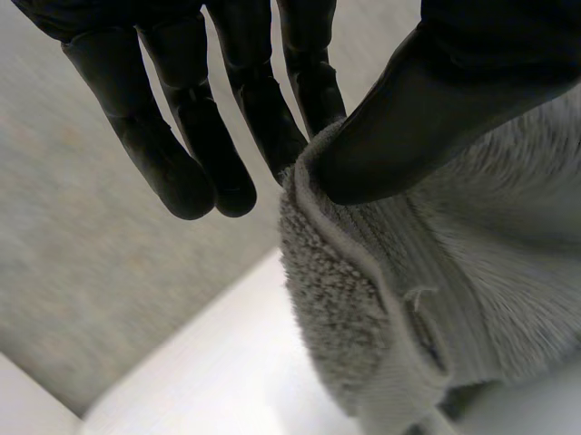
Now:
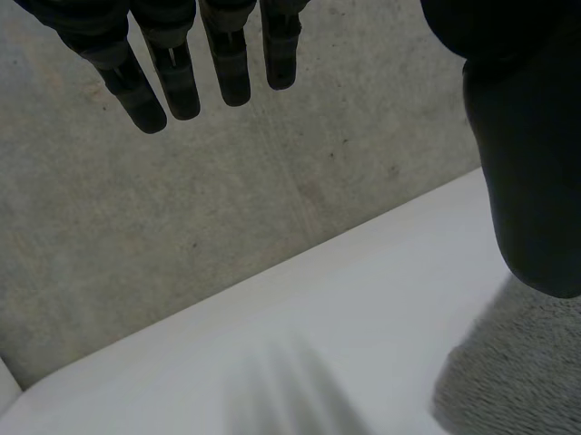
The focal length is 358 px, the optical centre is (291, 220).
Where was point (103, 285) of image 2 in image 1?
[124, 309]
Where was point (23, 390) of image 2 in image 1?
[80, 418]
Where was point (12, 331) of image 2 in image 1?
[54, 370]
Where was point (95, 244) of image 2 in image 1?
[108, 275]
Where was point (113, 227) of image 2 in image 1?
[120, 256]
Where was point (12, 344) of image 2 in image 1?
[58, 382]
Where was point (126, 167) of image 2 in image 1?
[118, 199]
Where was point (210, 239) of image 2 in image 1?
[209, 245]
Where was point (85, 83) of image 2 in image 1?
[60, 132]
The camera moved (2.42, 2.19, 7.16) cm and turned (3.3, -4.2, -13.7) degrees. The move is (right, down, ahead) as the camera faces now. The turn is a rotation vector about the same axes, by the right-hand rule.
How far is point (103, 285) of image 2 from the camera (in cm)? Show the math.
Match in image 1: (124, 309)
Lens distortion: small
Without the rotation = (124, 309) rotated by (-3.3, 4.2, 13.7) degrees = (135, 289)
Disparity in x = 135 − 103 = 32 px
Pixels from centre = 135 − 291 = -156 px
Depth = (focal length × move right − pixels from centre × move ahead) / disparity = (358 × 2.42 − (-156) × 7.16) / 32 = (866.36 − (-1116.96)) / 32 = 1983.32 / 32 = 62.0 cm
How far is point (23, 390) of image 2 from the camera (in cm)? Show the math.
Match in image 1: (80, 418)
Lens distortion: small
Without the rotation = (80, 418) rotated by (-3.3, 4.2, 13.7) degrees = (66, 384)
Disparity in x = 66 − 23 = 43 px
Pixels from centre = 66 − 291 = -225 px
Depth = (focal length × move right − pixels from centre × move ahead) / disparity = (358 × 2.42 − (-225) × 7.16) / 43 = (866.36 − (-1611)) / 43 = 2477.36 / 43 = 57.6 cm
